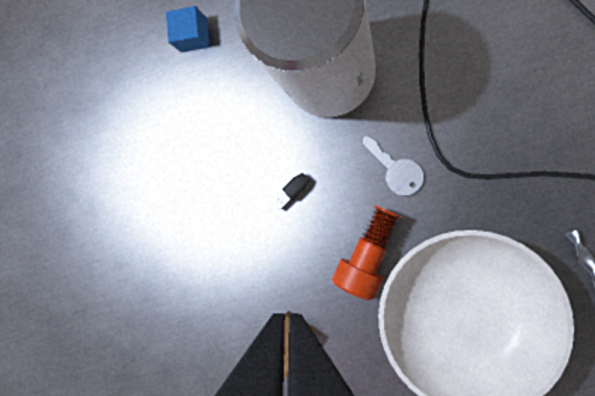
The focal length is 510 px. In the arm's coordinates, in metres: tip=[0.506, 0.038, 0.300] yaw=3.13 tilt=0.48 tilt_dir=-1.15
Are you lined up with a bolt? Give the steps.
Bolt: pixel (366, 259)
Where the gripper would land: (362, 259)
Offset right in the image: about 0.003 m
Offset up in the image: about 0.000 m
Image right, in the arm's axes = (cos(yaw), sin(yaw)) = (cos(3.13), sin(3.13)) = (-1.000, 0.012)
Image up, in the arm's axes = (-sin(yaw), cos(yaw)) = (-0.012, -1.000)
Move = offset right * image right + offset up * image up = 0.003 * (-1.000, 0.012) + 0.000 * (-0.012, -1.000) = (-0.003, 0.000) m
New position = tip + move = (0.506, 0.038) + (-0.003, 0.000) = (0.503, 0.038) m
Distance to move = sqrt((-0.003)^2 + 0.000^2) = 0.003 m
Lined up (within 0.02 m)? 0.003 < 0.02, so yes
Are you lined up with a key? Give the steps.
Key: pixel (397, 170)
Where the gripper would land: (362, 259)
Offset right in the image: about 0.022 m
Offset up in the image: about 0.060 m
Image right, in the arm's axes = (cos(yaw), sin(yaw)) = (cos(3.13), sin(3.13)) = (-1.000, 0.012)
Image up, in the arm's axes = (-sin(yaw), cos(yaw)) = (-0.012, -1.000)
Move = offset right * image right + offset up * image up = 0.022 * (-1.000, 0.012) + 0.060 * (-0.012, -1.000) = (-0.023, -0.060) m
New position = tip + move = (0.506, 0.038) + (-0.023, -0.060) = (0.483, -0.022) m
Distance to move = sqrt((-0.023)^2 + (-0.060)^2) = 0.064 m
Lined up (within 0.02 m)? 0.064 >= 0.02, so no
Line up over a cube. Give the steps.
Cube: pixel (187, 28)
Where the gripper would land: (362, 259)
Offset right in the image: about -0.127 m
Offset up in the image: about 0.163 m
Image right, in the arm's axes = (cos(yaw), sin(yaw)) = (cos(3.13), sin(3.13)) = (-1.000, 0.012)
Image up, in the arm's axes = (-sin(yaw), cos(yaw)) = (-0.012, -1.000)
Move = offset right * image right + offset up * image up = -0.127 * (-1.000, 0.012) + 0.163 * (-0.012, -1.000) = (0.125, -0.165) m
New position = tip + move = (0.506, 0.038) + (0.125, -0.165) = (0.631, -0.127) m
Distance to move = sqrt(0.125^2 + (-0.165)^2) = 0.207 m
Lined up to begin with (within 0.02 m)? 0.207 >= 0.02, so no
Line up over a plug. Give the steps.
Plug: pixel (291, 190)
Where the gripper would land: (362, 259)
Offset right in the image: about -0.051 m
Offset up in the image: about 0.045 m
Image right, in the arm's axes = (cos(yaw), sin(yaw)) = (cos(3.13), sin(3.13)) = (-1.000, 0.012)
Image up, in the arm's axes = (-sin(yaw), cos(yaw)) = (-0.012, -1.000)
Move = offset right * image right + offset up * image up = -0.051 * (-1.000, 0.012) + 0.045 * (-0.012, -1.000) = (0.050, -0.046) m
New position = tip + move = (0.506, 0.038) + (0.050, -0.046) = (0.556, -0.008) m
Distance to move = sqrt(0.050^2 + (-0.046)^2) = 0.068 m
Lined up to begin with (within 0.02 m)? 0.068 >= 0.02, so no
